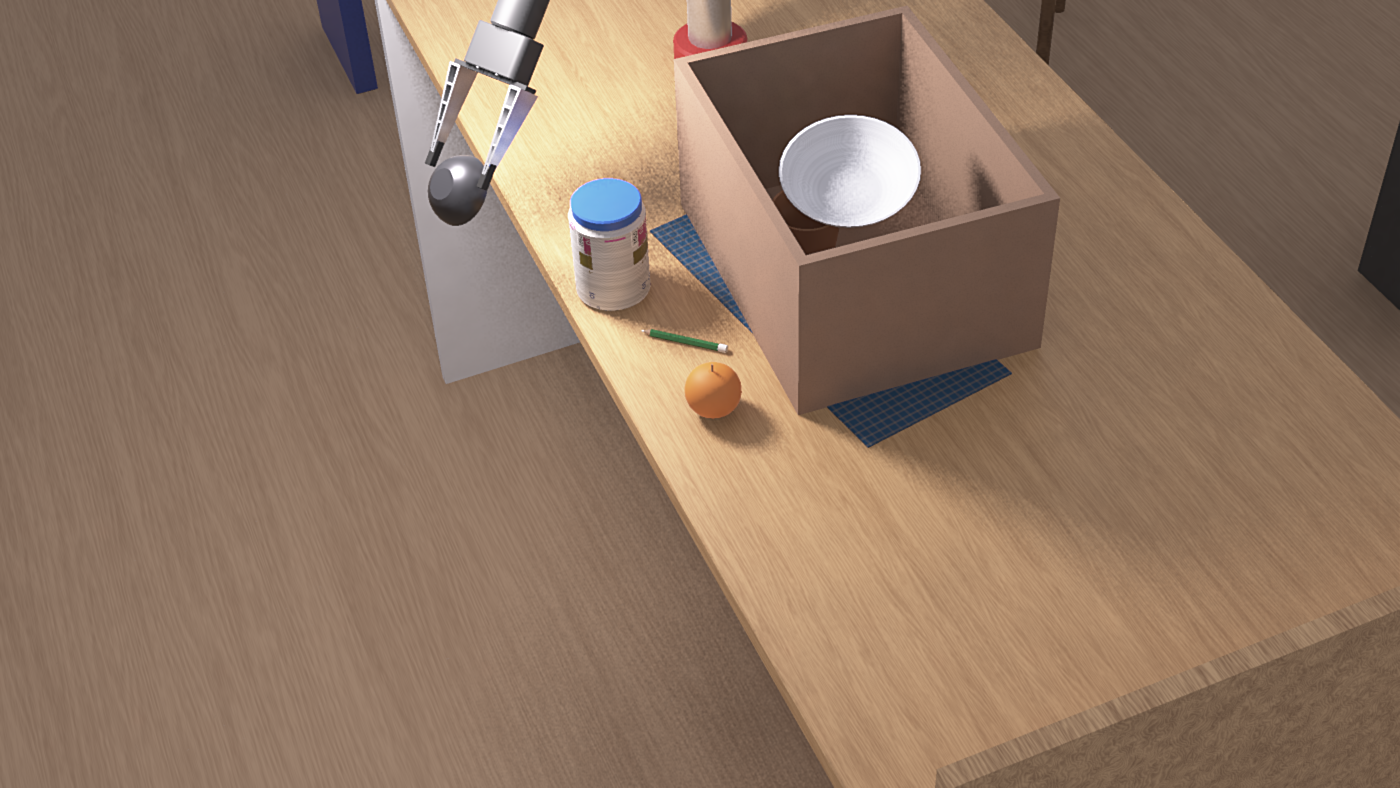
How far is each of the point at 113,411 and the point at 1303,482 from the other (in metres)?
2.14

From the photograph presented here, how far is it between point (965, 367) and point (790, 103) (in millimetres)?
411

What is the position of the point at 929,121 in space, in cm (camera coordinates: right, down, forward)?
(27.8, -33.0, 227.0)

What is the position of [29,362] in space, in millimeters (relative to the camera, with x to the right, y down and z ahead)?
(-1221, -57, 3414)

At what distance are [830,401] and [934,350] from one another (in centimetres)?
13.0

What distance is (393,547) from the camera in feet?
10.07

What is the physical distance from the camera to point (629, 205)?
84.60 inches

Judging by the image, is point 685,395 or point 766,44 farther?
point 766,44

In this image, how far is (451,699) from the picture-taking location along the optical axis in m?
2.85

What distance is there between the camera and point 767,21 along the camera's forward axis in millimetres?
2651

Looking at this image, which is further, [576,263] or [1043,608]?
[576,263]

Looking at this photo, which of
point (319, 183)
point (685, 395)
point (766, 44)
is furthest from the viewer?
point (319, 183)

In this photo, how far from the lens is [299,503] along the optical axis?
10.317 feet

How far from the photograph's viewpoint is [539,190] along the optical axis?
7.857 ft

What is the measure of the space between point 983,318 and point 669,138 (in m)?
0.57

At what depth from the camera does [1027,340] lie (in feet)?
7.02

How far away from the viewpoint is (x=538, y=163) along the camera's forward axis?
243.5cm
